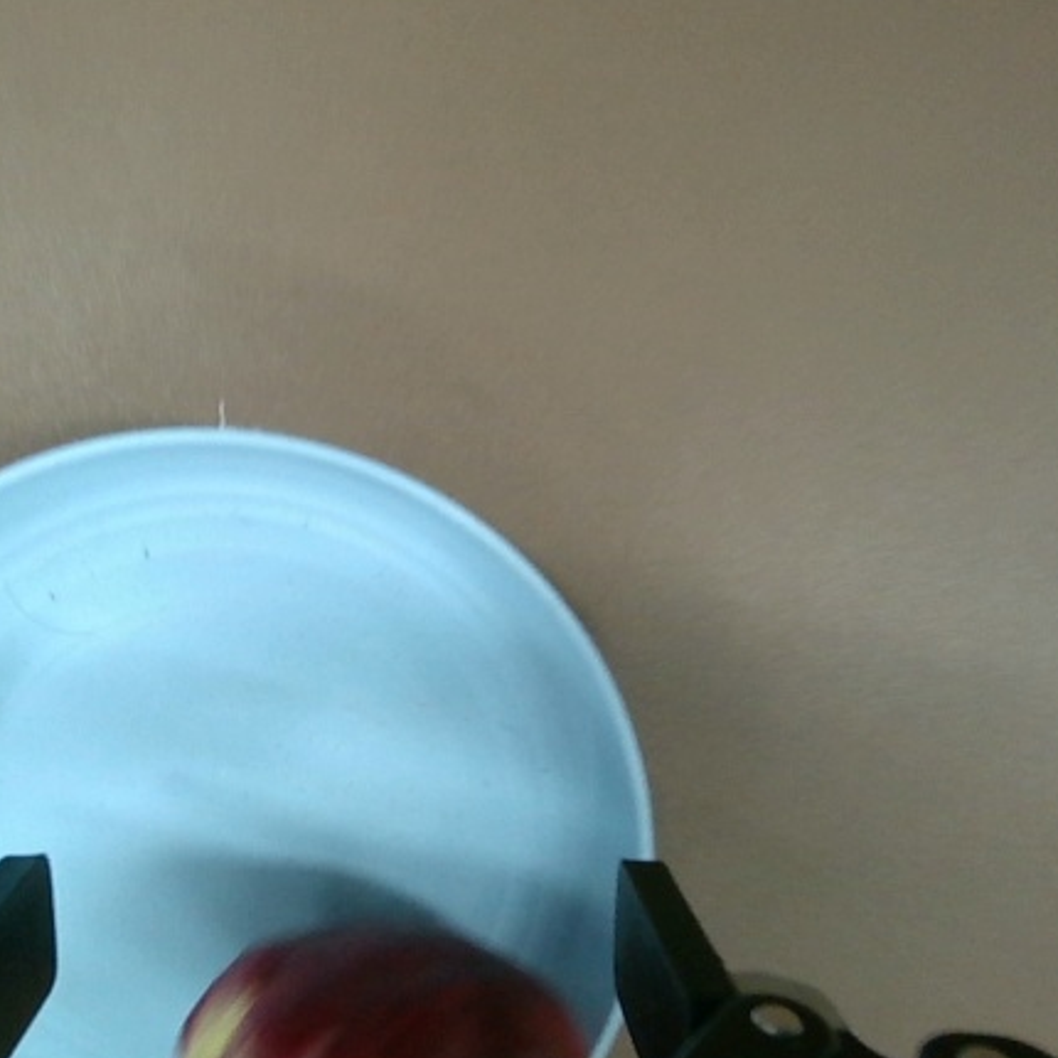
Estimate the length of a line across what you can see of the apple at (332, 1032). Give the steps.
True span ≈ 8.4 cm
Edge pixels: (183, 1032), (579, 1032)
Span in pixels = 579 − 183 = 396 px
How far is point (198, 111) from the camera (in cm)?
21.7
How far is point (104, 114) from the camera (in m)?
0.215
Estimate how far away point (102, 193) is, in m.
0.216
